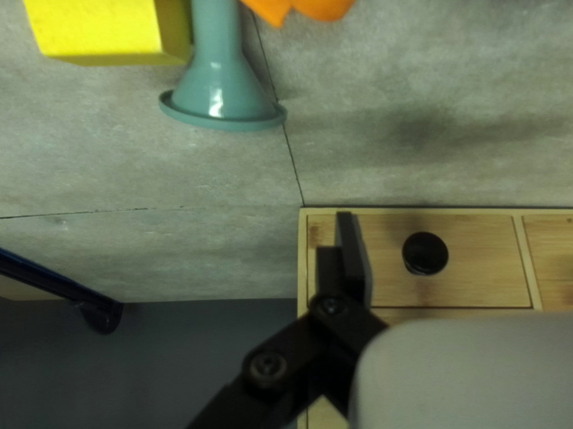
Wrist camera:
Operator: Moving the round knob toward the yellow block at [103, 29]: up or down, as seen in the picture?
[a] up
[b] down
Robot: a
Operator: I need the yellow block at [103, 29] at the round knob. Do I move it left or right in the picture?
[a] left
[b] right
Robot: b
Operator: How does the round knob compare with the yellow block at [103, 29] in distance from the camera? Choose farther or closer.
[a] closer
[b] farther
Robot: b
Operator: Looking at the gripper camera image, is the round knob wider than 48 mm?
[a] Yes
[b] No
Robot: b
